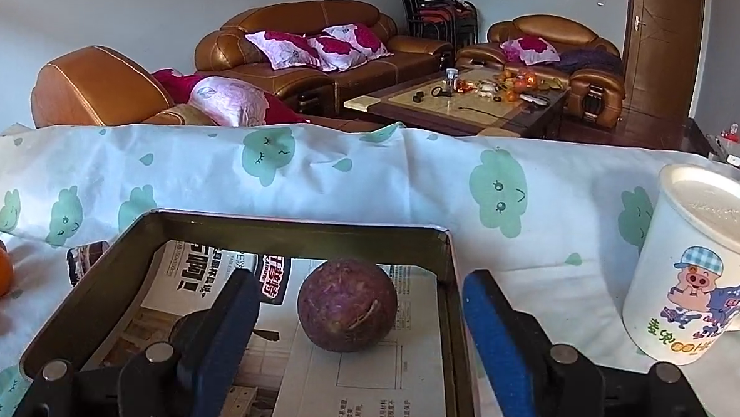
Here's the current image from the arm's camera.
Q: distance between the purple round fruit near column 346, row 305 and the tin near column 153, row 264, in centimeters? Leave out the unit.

15.3

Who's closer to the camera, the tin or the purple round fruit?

purple round fruit

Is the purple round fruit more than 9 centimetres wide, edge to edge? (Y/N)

N

